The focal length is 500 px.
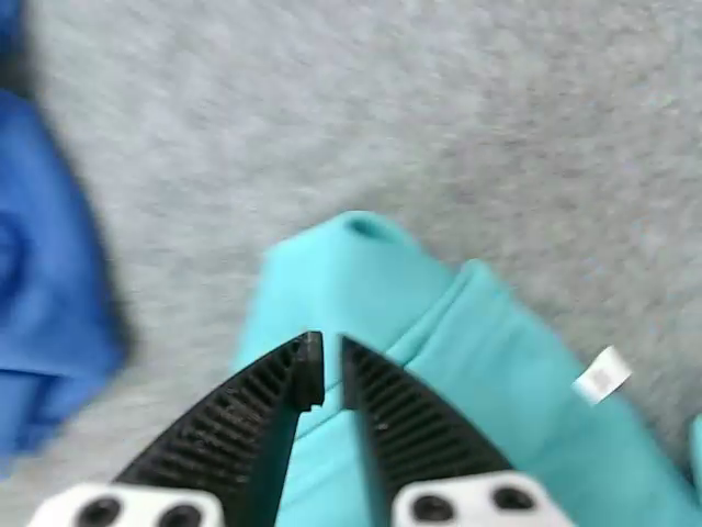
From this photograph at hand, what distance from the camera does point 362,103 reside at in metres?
0.203

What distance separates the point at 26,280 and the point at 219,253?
2.69 inches

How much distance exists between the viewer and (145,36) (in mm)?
200

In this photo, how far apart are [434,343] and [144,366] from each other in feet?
0.382

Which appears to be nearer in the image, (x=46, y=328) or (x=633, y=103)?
(x=46, y=328)

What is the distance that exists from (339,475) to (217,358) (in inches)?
2.64

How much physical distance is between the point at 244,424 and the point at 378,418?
0.026m

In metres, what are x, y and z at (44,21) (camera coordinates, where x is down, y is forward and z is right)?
(-0.094, 0.199, -0.118)

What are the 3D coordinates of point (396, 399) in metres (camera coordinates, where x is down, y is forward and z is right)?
(0.029, 0.103, 0.012)

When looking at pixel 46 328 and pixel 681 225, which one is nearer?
pixel 46 328

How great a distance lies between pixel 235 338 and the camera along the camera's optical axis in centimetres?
20.3

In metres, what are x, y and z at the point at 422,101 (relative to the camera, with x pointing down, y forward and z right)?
(-0.064, 0.204, 0.034)

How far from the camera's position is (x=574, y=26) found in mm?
205

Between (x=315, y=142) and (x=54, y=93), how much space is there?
0.105m

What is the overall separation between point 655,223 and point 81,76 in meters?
0.241

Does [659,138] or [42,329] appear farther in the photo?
[659,138]

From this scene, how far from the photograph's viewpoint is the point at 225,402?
0.100 m

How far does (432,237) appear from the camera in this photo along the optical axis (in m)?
0.205

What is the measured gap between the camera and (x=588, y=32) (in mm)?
205

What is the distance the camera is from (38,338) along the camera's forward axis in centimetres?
17.6

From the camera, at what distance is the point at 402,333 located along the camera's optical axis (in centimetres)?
19.0
